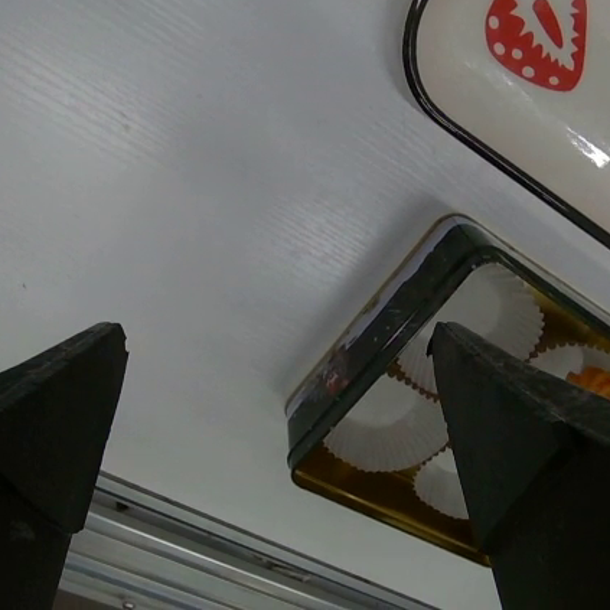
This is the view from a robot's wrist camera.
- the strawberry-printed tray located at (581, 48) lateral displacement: right 13.9 centimetres
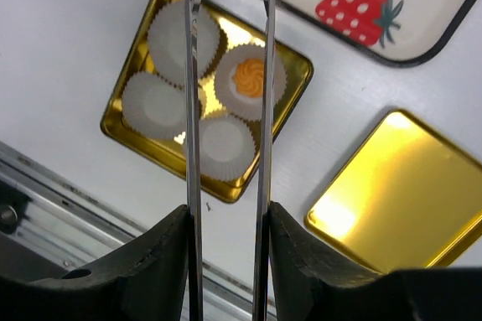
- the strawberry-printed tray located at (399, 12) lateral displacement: right 16.5 centimetres
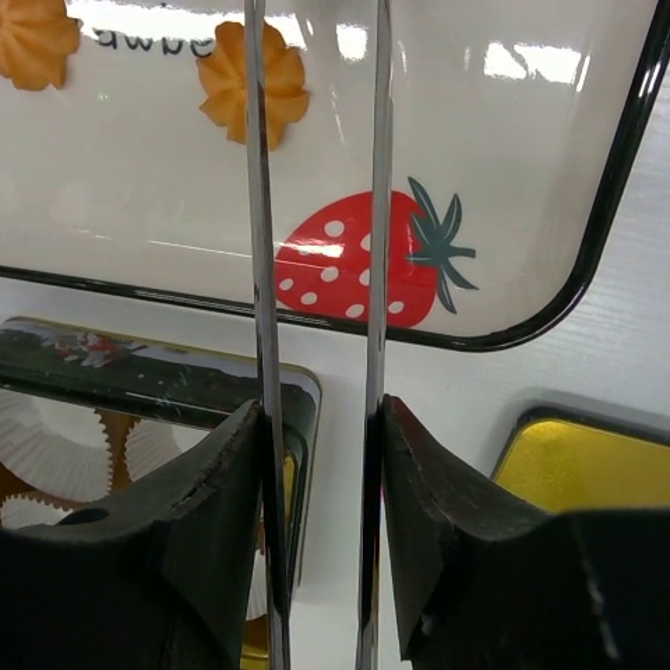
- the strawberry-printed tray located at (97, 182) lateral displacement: left 9.9 centimetres
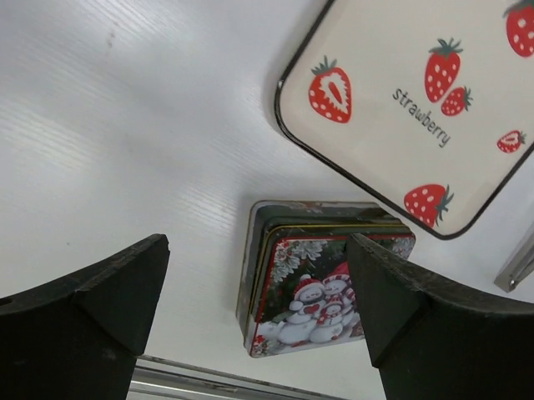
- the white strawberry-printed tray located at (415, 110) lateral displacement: right 17.2 centimetres
